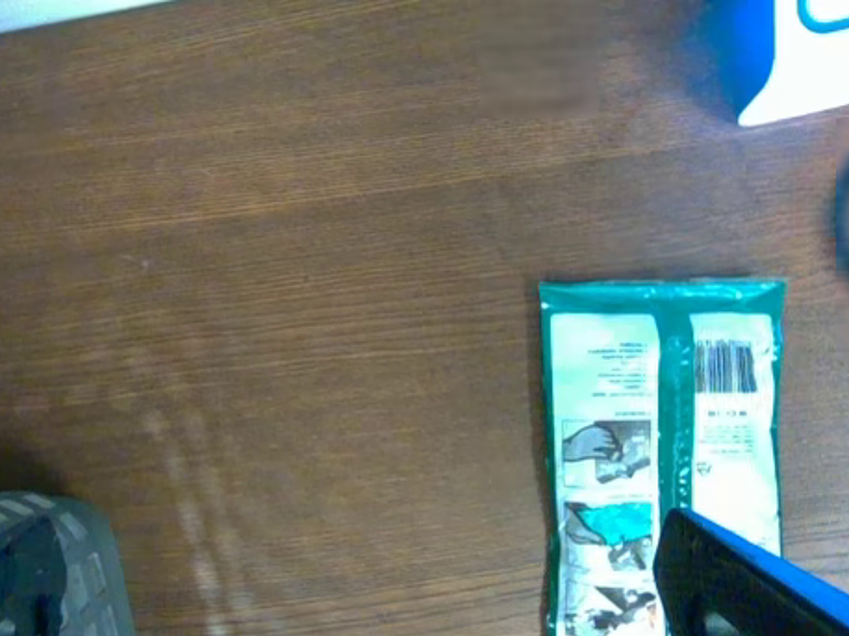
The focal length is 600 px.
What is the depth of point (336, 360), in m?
0.379
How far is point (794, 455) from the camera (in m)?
0.357
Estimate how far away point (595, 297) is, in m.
0.358
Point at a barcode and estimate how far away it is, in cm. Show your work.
Position in the image: (725, 377)
Opposite edges: (696, 366), (753, 366)
Span in the image = 753 − 696 = 57 px
Actual span ≈ 3.3 cm
Depth = focal length × actual span / span in the image = 600 × 3.3 / 57 = 34.7 cm
